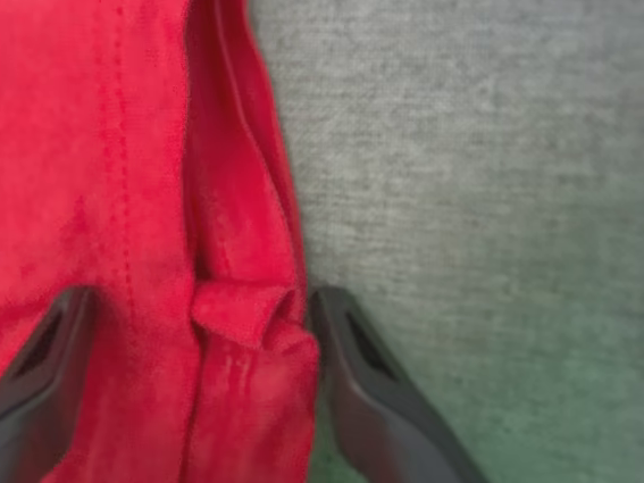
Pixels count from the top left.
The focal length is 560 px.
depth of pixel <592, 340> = 0.10 m
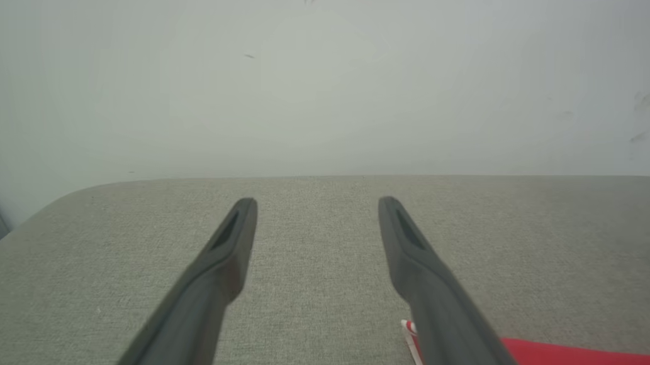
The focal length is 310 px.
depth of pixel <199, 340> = 0.06 m
